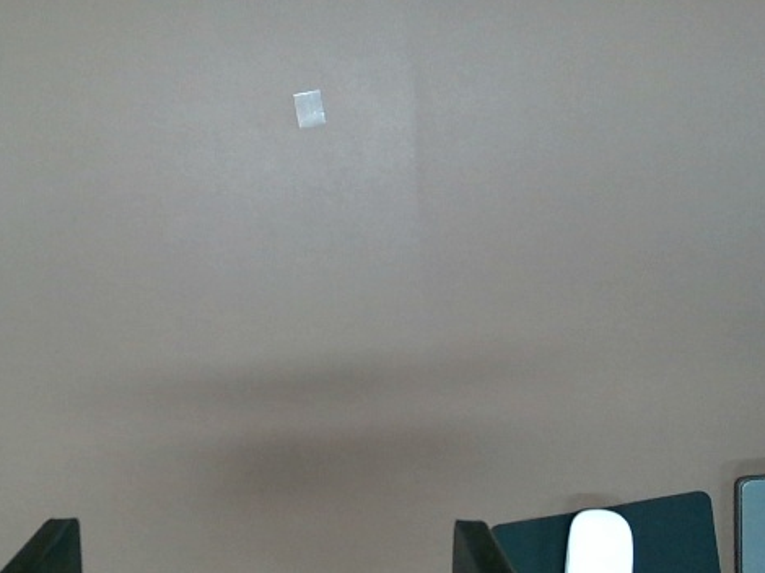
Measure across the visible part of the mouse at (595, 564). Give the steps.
True span ≈ 5.9 cm
Endpoints: (565, 562), (631, 568)
Apparent span = sqrt((631 - 565)^2 + (568 - 562)^2) = 66 px
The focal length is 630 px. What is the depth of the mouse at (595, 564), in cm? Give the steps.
Depth = focal length * true span / apparent span = 630 * 5.9 / 66 = 56.3 cm
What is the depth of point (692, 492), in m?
0.571
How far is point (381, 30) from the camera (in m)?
0.534
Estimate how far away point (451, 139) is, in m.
0.544
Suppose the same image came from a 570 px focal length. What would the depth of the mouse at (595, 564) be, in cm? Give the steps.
Depth = focal length * true span / apparent span = 570 * 5.9 / 66 = 51.0 cm
